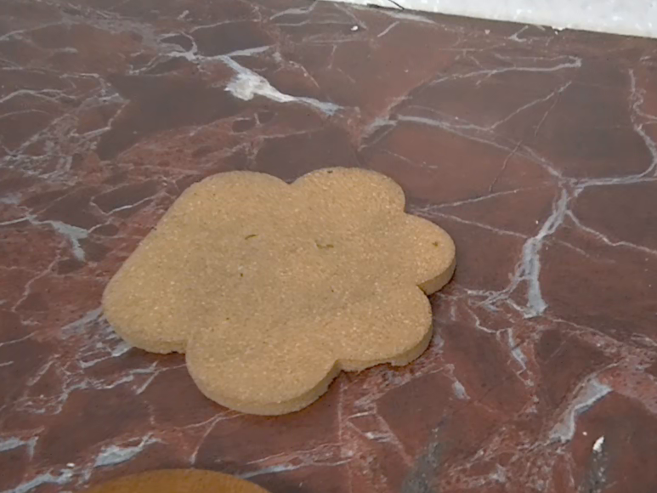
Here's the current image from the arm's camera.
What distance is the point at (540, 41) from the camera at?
That's 34.9 cm.

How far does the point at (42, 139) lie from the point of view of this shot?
The camera is 33.3 cm from the point at (42, 139).

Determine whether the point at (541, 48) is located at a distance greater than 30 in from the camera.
no

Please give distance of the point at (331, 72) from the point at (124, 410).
Estimated: 20.8 cm.

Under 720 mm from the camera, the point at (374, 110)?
yes

